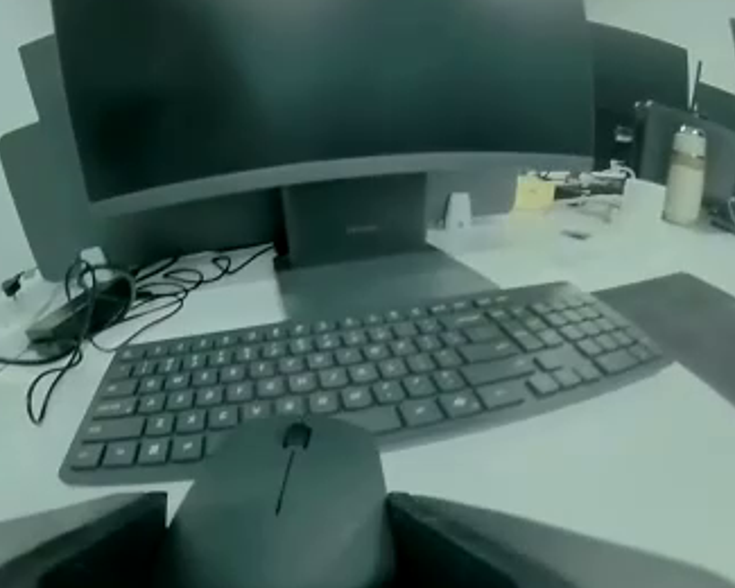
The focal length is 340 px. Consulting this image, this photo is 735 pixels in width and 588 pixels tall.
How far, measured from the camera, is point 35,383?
177mm

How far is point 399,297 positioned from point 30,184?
0.51m

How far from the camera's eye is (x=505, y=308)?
28.6 centimetres

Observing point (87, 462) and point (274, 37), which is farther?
point (274, 37)

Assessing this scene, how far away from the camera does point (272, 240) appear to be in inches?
20.11

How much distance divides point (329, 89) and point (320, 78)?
12mm

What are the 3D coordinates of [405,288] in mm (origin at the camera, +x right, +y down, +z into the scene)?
(38, -6, 348)

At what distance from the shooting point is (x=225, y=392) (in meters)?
0.19

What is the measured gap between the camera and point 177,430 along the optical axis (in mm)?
159

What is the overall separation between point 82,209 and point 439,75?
473 mm

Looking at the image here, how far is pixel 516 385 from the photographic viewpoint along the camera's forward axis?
207 millimetres

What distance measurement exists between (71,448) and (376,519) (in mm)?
178

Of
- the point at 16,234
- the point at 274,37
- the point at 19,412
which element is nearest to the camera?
the point at 19,412

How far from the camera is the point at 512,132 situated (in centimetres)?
34.4

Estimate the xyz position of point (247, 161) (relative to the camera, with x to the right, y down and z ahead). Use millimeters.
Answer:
(-98, -117, 276)

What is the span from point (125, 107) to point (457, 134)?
30.1cm

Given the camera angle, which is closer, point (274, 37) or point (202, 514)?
point (202, 514)

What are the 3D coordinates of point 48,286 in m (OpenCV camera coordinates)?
(-0.509, -0.026, 0.403)

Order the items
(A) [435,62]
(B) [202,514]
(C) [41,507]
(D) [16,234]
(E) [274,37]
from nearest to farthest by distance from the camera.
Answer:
(B) [202,514]
(C) [41,507]
(E) [274,37]
(A) [435,62]
(D) [16,234]

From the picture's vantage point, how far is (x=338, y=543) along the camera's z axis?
0.08 meters

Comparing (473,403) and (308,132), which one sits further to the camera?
(308,132)

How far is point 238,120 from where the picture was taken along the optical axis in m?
0.26

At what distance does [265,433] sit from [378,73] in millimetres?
304
